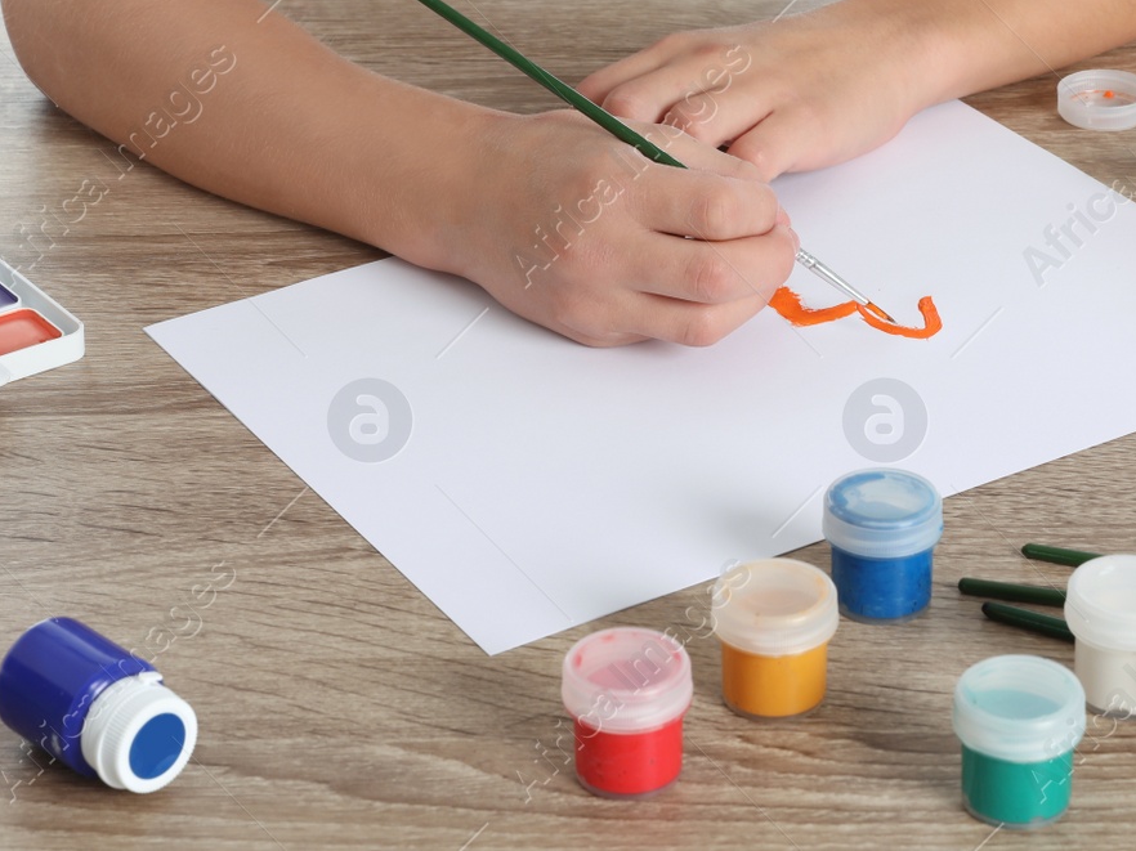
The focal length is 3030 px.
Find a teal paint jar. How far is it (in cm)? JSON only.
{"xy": [1016, 738], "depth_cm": 70.8}
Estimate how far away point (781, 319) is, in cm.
94.0
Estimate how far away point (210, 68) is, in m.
1.028
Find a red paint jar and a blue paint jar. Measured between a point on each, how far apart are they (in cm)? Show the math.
Red paint jar: pixel (627, 710), depth ≈ 72.1 cm
Blue paint jar: pixel (93, 706), depth ≈ 72.6 cm
Gap across the image ≈ 12.8 cm
Depth gap = 72.6 - 72.1 = 0.5 cm
Straight-line distance = sqrt(gap across the image^2 + depth gap^2) = sqrt(12.8^2 + 0.5^2) = 12.8 cm
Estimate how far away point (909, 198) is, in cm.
101.7
